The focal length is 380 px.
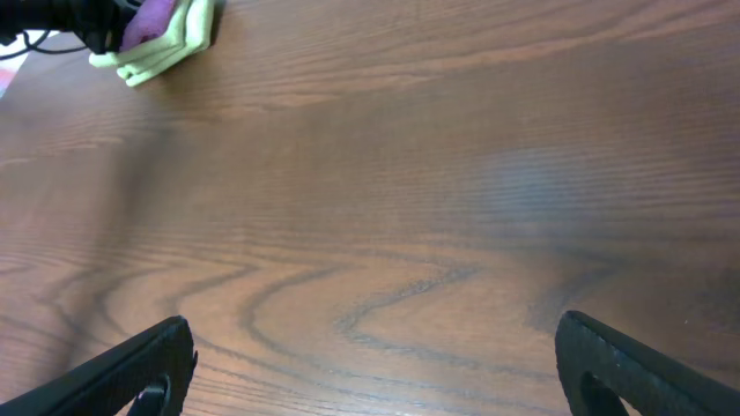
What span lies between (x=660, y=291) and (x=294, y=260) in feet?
0.846

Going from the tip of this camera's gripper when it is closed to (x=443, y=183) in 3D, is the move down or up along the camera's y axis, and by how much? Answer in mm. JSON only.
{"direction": "up", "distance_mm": 53}

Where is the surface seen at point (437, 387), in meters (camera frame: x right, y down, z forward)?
(0.046, 0.117, 0.242)

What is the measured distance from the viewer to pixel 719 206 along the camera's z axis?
0.726 ft

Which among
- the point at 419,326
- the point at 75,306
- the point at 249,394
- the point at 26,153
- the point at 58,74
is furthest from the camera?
the point at 58,74

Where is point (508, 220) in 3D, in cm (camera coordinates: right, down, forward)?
(10.1, 1.0, 26.7)

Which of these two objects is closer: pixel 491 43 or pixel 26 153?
pixel 491 43

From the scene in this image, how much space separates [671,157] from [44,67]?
1.036m

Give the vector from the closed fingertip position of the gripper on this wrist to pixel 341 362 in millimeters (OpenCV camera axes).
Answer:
(-18, 79, 178)

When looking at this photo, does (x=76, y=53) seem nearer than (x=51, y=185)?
No

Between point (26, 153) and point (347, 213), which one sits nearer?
point (347, 213)

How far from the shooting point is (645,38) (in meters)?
0.280

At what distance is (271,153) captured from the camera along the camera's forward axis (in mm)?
391

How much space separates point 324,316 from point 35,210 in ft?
1.700

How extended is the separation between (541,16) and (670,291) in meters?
0.243

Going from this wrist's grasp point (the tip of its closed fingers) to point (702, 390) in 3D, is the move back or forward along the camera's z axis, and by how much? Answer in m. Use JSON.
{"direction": "back", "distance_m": 0.037}

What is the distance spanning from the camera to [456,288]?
0.861 ft

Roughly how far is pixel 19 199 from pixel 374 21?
0.602m

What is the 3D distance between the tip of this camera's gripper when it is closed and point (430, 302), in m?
0.180

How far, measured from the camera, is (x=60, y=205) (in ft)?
1.699

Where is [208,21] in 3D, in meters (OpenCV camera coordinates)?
(-0.223, -0.261, 0.526)

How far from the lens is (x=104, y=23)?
0.486m

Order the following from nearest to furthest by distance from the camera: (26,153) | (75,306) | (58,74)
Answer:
(75,306)
(26,153)
(58,74)

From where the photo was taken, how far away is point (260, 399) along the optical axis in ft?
0.939

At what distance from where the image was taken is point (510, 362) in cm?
23.2

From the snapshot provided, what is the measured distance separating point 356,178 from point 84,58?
682 millimetres

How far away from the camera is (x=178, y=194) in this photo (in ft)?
1.387
